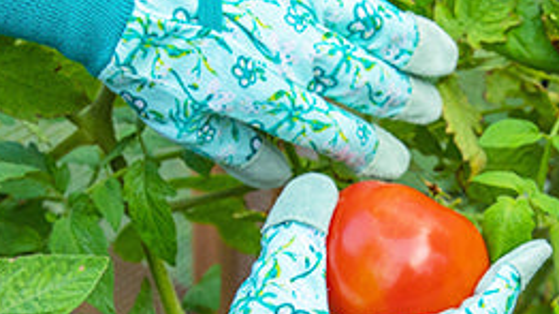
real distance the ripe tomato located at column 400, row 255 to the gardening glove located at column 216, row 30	14 cm.
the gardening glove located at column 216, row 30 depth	67 cm.
